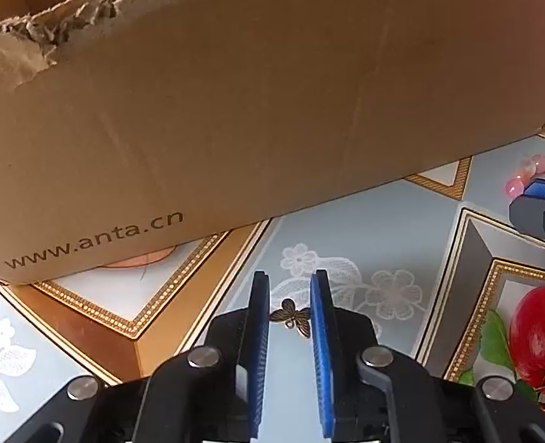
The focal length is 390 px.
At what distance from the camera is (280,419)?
12.1cm

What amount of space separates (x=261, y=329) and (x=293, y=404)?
0.05 m

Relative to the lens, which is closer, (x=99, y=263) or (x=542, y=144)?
(x=99, y=263)

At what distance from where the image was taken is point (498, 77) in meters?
0.13

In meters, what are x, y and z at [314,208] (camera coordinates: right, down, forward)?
(0.018, -0.005, 0.163)

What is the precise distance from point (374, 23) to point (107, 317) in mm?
137

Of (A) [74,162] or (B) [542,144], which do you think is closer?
(A) [74,162]

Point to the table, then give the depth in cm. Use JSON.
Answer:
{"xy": [389, 190], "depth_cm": 16.8}

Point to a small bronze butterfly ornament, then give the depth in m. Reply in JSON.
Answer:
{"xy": [293, 316], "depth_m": 0.140}

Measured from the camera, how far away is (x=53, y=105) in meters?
0.08

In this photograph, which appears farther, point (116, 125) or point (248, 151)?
point (248, 151)

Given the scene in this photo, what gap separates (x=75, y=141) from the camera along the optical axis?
0.301 feet

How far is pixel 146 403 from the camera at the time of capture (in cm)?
6.7

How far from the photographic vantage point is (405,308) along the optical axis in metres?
0.14

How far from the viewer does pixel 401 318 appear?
138mm

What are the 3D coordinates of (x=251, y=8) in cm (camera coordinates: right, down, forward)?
(-0.5, -4.6, 7.6)

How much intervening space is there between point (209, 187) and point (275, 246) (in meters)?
0.04

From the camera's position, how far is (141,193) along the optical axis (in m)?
0.12

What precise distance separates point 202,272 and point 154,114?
73 millimetres
